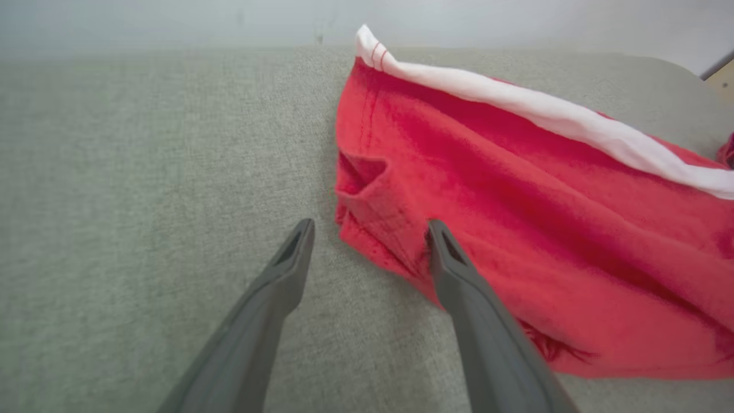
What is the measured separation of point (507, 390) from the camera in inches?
2.09

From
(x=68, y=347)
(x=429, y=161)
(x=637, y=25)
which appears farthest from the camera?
(x=637, y=25)

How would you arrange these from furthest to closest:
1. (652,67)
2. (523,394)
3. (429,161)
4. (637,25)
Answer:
(637,25) > (652,67) > (429,161) > (523,394)

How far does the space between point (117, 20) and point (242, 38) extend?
0.363 ft

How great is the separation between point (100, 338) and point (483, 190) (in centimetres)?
16.3

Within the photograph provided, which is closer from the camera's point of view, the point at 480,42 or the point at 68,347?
the point at 68,347

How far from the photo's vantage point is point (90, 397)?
71 mm

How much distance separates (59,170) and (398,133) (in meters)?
0.147

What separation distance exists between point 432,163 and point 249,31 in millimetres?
273

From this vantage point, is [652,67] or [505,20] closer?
[652,67]

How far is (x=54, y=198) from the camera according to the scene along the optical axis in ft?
0.317

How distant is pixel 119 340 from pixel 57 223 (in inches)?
1.99

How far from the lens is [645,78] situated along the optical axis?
0.881 feet

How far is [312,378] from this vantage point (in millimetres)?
84

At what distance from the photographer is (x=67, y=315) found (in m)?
0.079

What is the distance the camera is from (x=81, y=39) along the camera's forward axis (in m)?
0.243

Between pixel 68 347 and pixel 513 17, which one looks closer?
pixel 68 347

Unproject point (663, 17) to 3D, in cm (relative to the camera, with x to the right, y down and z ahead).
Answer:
(61.1, -37.3, 52.3)

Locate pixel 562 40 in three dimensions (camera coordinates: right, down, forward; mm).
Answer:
(355, -286, 486)

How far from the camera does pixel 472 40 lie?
0.419m

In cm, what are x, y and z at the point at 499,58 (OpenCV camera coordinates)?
(11.3, -11.8, 23.1)

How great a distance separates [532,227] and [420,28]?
13.22 inches

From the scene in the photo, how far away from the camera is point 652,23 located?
20.79 inches
